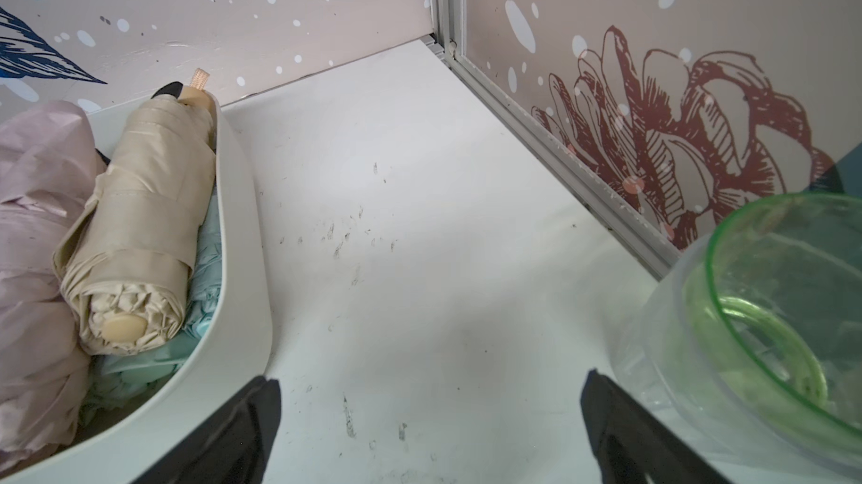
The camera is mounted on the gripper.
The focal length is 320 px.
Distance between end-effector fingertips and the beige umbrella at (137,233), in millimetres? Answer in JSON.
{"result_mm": 154}
